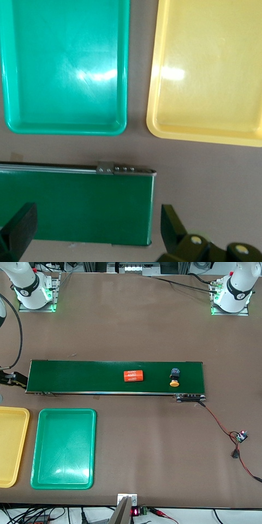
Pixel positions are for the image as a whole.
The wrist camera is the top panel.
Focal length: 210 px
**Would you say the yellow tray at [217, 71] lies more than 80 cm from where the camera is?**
No

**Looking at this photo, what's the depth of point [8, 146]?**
45.4 cm

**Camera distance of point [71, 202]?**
40.6 cm

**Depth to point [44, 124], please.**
44.3 cm

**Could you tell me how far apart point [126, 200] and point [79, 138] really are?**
16.3 cm

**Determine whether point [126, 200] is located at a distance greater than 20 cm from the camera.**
Yes

